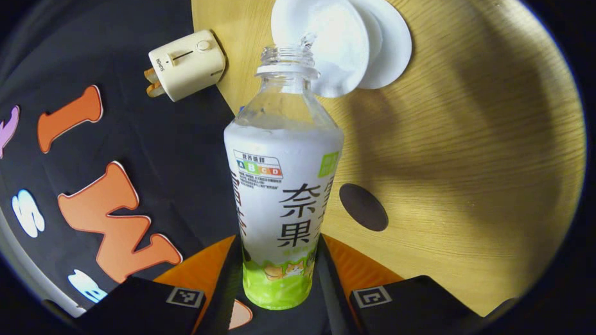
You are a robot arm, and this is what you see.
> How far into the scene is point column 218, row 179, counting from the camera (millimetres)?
517
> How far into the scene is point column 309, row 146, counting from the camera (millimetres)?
82
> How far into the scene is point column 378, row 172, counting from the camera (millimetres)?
226
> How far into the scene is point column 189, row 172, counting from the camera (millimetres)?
481
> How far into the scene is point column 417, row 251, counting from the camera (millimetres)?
236
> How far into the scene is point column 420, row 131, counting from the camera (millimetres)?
150
